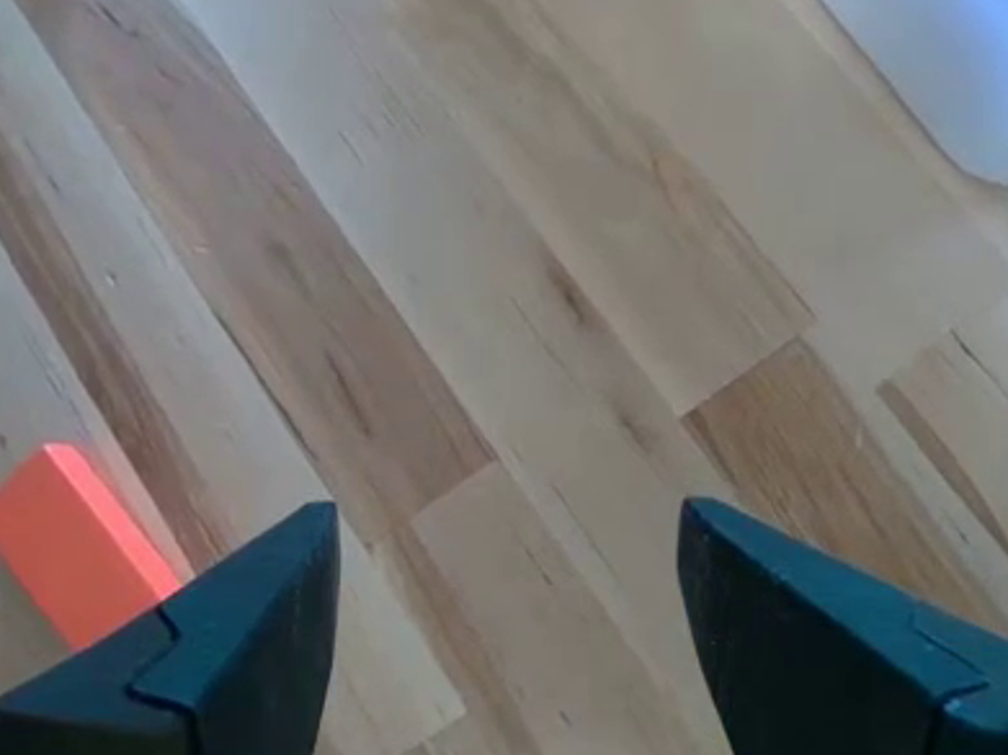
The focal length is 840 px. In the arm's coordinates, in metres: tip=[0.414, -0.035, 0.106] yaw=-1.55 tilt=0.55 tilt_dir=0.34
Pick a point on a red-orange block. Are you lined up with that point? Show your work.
Red-orange block: pixel (88, 565)
Spot straight below the gripper: (563, 528)
Gap right in the picture ≈ -0.124 m
Gap up in the picture ≈ -0.010 m
Picture right, in the arm's axes = (cos(yaw), sin(yaw)) = (cos(-1.55), sin(-1.55)) = (0.021, -1.000)
Picture up, in the arm's axes = (-sin(yaw), cos(yaw)) = (1.000, 0.021)
Move = gap right × picture right + gap up × picture up = -0.124 × (0.021, -1.000) + (-0.010) × (1.000, 0.021) = (-0.013, 0.124) m
Target = tip + move = (0.414, -0.035) + (-0.013, 0.124) = (0.401, 0.089) m
Distance to move = √((-0.013)² + 0.124²) = 0.125 m
Lined up (within 0.02 m)? 0.125 ≥ 0.02, so no
